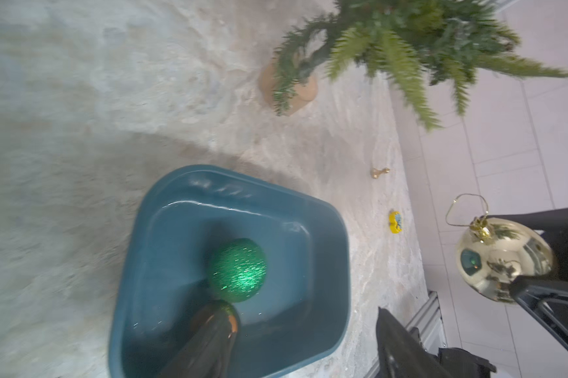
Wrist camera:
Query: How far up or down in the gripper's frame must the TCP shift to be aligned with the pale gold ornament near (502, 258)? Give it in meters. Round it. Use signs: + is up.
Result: -0.03
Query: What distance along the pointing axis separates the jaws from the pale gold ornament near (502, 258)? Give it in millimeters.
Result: 63
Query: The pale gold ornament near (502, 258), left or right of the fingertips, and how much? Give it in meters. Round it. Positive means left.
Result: -0.15
